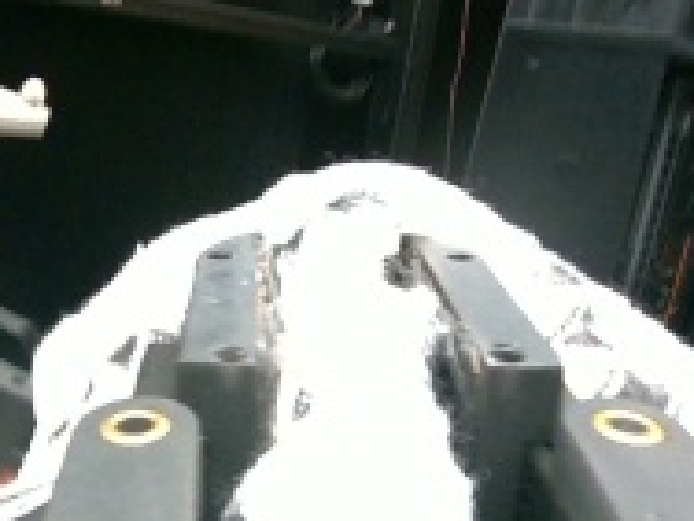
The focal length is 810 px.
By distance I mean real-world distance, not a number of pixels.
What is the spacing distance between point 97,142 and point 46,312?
0.955 feet

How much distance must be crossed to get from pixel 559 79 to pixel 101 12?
3.144 feet

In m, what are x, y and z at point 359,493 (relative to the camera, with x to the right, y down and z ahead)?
(0.001, 0.022, 0.077)

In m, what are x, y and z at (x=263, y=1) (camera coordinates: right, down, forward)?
(-0.148, -0.455, 1.395)

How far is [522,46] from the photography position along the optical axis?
170.6 centimetres

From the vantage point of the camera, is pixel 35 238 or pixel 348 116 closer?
pixel 35 238

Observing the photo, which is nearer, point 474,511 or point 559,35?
point 474,511

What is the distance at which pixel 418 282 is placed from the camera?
10.2 cm

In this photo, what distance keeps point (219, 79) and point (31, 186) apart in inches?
15.31

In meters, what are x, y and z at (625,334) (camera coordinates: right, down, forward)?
(0.040, 0.011, 0.122)

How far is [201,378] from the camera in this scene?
0.260 ft

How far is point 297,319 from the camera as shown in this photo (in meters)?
0.093

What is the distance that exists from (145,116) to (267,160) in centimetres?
30.8

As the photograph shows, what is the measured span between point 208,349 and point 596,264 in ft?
5.788

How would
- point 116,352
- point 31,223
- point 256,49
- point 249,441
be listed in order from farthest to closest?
point 256,49 → point 31,223 → point 116,352 → point 249,441

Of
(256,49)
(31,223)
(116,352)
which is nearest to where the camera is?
(116,352)

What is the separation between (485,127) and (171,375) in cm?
160.4

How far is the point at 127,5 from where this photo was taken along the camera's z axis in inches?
46.07

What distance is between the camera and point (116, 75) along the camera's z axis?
4.046 feet

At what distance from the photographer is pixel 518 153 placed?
174.4cm

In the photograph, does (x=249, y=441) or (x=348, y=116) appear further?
(x=348, y=116)

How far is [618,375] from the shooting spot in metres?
0.114

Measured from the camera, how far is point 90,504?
2.42 inches
